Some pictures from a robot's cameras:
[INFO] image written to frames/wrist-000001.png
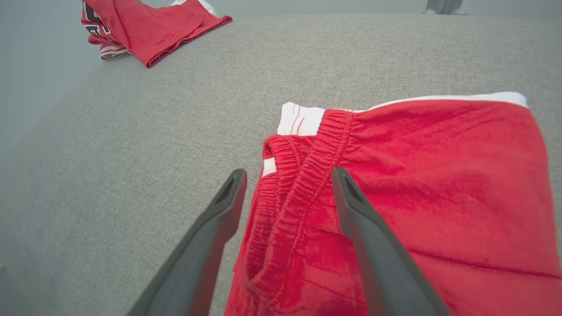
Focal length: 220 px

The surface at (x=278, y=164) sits 0.136 m from the camera.
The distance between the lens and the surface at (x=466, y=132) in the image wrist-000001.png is 0.122 m.
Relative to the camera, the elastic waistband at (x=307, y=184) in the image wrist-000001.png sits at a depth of 0.119 m.
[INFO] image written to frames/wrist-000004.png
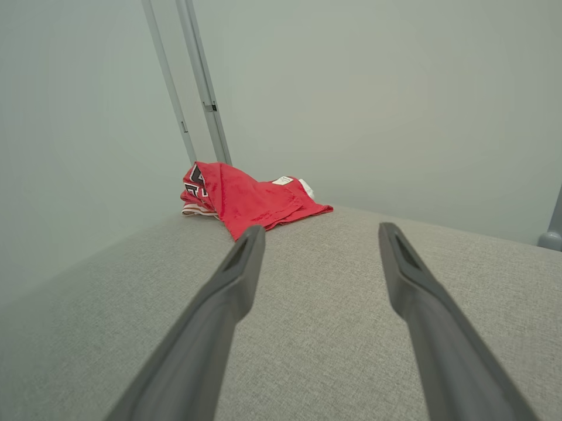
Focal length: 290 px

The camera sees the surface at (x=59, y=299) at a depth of 0.387 m.
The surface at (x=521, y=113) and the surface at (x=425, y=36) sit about 0.233 m from each other.
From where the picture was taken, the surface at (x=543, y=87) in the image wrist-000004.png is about 0.440 m away.
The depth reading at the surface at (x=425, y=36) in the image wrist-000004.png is 0.529 m.
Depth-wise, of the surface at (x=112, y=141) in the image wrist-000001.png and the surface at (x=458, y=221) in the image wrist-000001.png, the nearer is the surface at (x=458, y=221) in the image wrist-000001.png.
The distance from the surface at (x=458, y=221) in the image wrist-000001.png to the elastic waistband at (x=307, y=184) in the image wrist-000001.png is 0.077 m.
